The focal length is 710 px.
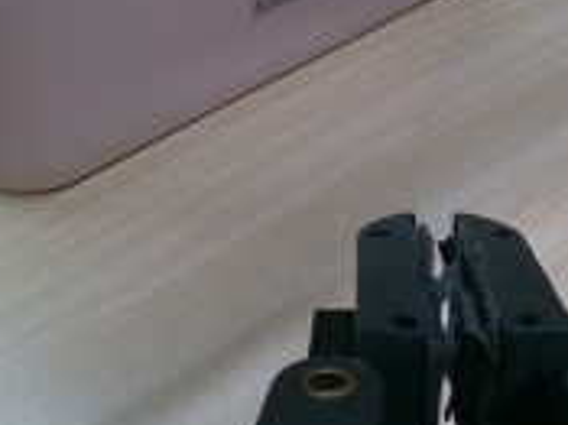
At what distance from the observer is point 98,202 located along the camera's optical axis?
0.19 meters

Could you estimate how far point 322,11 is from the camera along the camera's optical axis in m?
0.21

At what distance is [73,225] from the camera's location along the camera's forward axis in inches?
7.35

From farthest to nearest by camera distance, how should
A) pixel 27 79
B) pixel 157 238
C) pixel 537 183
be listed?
pixel 537 183 > pixel 157 238 > pixel 27 79

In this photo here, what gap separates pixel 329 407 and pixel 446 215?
138mm

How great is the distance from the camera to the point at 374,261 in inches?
3.62

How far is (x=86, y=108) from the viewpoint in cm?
17.5

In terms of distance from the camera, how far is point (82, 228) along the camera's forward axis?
186mm

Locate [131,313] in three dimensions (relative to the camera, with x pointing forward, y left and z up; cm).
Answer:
(17.3, 3.6, -2.4)

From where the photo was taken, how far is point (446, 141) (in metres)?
0.21

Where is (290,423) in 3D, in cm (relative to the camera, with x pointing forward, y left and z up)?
(6.5, -0.1, -2.0)

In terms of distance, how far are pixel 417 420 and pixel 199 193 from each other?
0.13 m

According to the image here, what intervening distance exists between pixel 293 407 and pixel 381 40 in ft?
0.63

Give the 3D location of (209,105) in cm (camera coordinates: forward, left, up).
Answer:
(20.7, 2.0, 3.0)

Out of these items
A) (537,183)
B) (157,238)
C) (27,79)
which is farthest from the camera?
(537,183)

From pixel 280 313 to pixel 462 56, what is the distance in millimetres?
118

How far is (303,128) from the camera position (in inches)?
8.38

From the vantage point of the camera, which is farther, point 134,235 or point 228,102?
point 228,102

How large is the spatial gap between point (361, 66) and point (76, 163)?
0.10 m

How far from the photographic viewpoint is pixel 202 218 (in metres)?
0.19

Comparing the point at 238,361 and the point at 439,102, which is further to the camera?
the point at 439,102

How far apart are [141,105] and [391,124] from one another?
0.07m

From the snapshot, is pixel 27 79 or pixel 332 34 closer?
pixel 27 79
